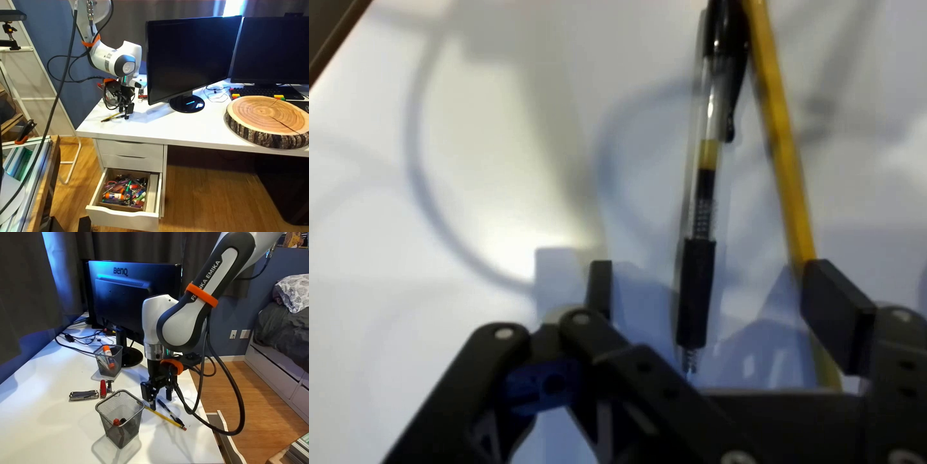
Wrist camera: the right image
Question: From the camera, how far is the yellow pencil at (x=789, y=175) in m?
Answer: Roughly 0.167 metres

Question: i need the depth for the point at (x=726, y=228)
In m, please.
Answer: Roughly 0.173 metres

Question: Distance of the point at (x=674, y=205) from the lens in m?
Answer: Roughly 0.171 metres

Question: What's the distance to the point at (x=596, y=238) from the camera position in m?
Answer: Roughly 0.171 metres

